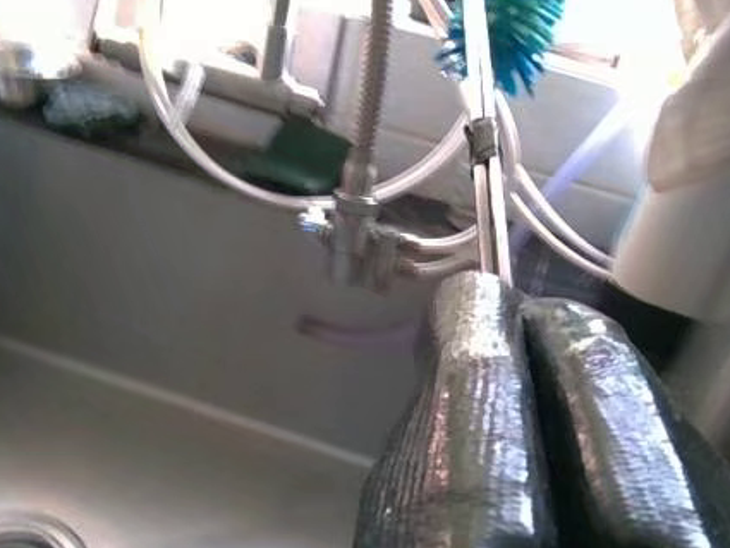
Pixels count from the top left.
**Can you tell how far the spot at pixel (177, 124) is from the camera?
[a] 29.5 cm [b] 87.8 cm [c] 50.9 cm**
[c]

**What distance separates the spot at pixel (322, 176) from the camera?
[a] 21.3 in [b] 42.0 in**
[a]

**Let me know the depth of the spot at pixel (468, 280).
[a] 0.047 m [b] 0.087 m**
[b]

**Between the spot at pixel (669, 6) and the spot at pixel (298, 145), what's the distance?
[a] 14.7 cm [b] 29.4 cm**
[b]

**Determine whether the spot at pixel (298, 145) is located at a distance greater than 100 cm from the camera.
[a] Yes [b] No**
[b]

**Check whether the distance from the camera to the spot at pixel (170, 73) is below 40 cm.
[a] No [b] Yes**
[a]

